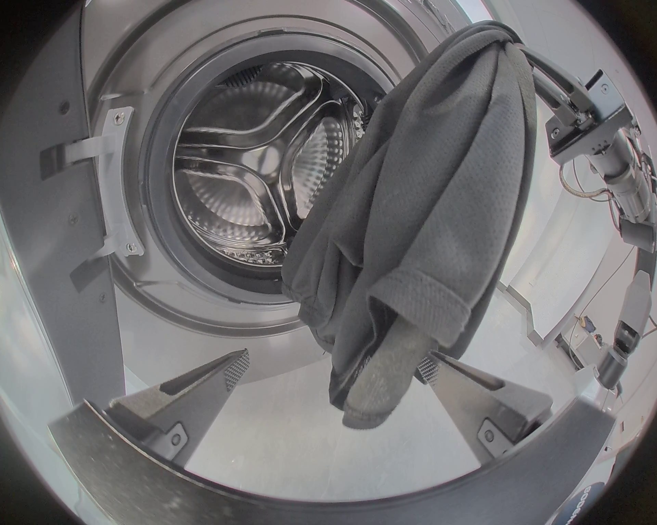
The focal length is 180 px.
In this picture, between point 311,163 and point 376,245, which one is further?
point 311,163

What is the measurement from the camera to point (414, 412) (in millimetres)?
420

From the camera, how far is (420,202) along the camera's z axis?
60 mm

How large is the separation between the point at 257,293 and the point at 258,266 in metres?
0.073

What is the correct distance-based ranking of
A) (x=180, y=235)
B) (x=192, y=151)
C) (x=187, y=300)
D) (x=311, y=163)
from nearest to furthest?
(x=180, y=235) < (x=187, y=300) < (x=192, y=151) < (x=311, y=163)

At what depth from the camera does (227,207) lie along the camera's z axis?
0.403 meters

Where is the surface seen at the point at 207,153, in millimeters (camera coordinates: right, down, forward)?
(-265, -242, 304)

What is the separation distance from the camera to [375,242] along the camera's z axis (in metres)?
0.078

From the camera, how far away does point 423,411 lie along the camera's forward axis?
42.3cm

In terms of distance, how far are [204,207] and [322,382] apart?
1.866ft

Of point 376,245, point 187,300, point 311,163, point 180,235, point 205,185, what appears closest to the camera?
point 376,245

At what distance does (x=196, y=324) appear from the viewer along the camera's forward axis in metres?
0.198

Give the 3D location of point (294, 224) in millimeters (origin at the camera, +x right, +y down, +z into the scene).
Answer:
(-104, -121, 539)

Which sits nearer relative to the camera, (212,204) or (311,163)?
(212,204)

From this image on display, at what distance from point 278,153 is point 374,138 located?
0.373 meters

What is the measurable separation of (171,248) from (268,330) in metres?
0.193

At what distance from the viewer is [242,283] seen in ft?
0.768

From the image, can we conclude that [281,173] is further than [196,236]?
Yes

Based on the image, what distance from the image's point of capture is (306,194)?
1.662ft

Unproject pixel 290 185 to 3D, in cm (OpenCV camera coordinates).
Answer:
(-10.2, -20.8, 44.5)

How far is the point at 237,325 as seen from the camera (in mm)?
236

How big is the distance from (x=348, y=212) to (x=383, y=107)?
0.232 feet

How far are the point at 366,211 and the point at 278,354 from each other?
35.9 cm
